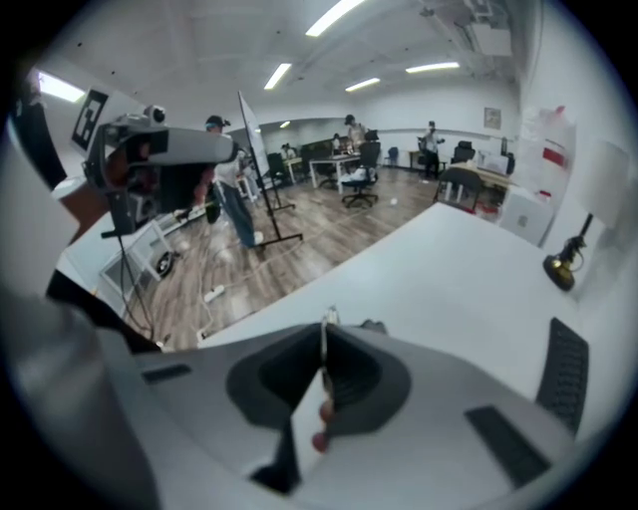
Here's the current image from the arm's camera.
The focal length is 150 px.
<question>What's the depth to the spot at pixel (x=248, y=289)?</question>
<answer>133.1 cm</answer>
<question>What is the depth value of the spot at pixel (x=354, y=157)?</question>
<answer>273.1 cm</answer>
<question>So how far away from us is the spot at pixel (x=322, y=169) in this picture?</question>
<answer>367.3 cm</answer>
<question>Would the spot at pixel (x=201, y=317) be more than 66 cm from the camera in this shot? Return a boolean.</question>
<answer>true</answer>
